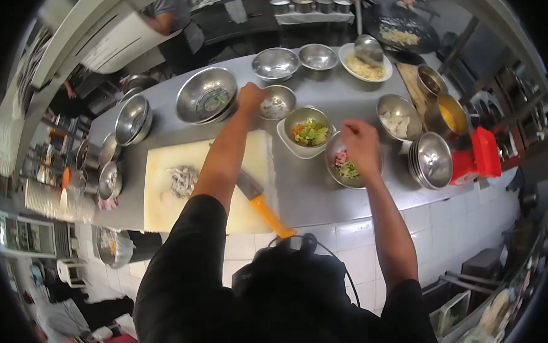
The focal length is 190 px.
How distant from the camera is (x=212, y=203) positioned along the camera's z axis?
0.257 m

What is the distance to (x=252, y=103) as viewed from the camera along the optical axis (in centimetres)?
47.1

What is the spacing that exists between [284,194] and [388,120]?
1.383ft

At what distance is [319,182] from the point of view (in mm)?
555

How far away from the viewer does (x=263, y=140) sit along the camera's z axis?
0.560 metres

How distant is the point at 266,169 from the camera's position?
0.544m

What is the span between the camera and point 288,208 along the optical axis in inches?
22.28

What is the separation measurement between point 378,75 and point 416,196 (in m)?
0.450

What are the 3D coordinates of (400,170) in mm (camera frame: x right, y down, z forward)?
(426, -6, 532)

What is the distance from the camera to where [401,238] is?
0.898ft

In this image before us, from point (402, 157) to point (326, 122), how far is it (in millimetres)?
310

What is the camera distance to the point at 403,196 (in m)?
0.481

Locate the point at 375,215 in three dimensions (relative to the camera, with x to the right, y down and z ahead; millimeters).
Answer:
(199, 84, 322)

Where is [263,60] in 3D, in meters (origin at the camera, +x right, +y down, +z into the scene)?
(-0.039, -0.404, 0.600)

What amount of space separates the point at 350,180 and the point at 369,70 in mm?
411

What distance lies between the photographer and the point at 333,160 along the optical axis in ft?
1.721
